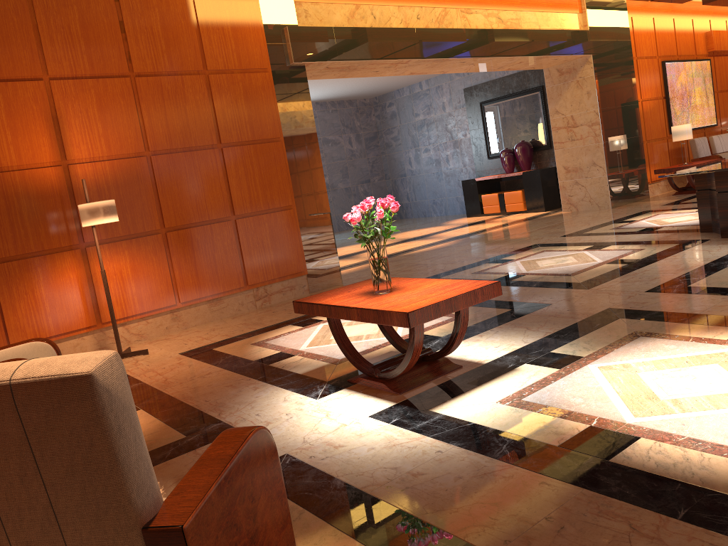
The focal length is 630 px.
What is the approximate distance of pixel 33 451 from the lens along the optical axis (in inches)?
53.6

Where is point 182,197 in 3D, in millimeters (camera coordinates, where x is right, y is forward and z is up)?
(-1918, 6650, 526)

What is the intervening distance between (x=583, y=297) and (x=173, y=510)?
4.34 metres

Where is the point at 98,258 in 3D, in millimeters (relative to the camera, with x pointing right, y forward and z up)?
(-2383, 5654, -95)

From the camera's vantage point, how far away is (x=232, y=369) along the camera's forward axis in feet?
15.6

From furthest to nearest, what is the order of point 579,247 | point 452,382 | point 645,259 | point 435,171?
point 435,171, point 579,247, point 645,259, point 452,382

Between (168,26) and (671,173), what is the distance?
565 cm

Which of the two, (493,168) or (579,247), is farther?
(493,168)

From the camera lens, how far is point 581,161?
38.1ft

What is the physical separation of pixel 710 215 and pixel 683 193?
509 centimetres

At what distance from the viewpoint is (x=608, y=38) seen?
37.3 feet

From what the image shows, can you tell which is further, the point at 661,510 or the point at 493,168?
the point at 493,168

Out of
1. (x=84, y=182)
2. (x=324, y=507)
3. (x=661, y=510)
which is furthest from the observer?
(x=84, y=182)

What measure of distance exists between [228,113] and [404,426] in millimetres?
4827

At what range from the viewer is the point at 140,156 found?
6.42m

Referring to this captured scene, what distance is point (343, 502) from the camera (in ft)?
8.16

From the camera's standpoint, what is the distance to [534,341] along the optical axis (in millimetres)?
4172

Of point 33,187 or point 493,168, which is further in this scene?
point 493,168

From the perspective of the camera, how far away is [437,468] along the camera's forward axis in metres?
2.63

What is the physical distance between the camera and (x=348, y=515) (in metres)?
2.39

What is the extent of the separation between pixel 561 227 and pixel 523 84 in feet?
16.1

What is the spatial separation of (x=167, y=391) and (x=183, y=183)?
2826 millimetres

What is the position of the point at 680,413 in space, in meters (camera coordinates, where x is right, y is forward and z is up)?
(1.39, 2.77, -0.73)
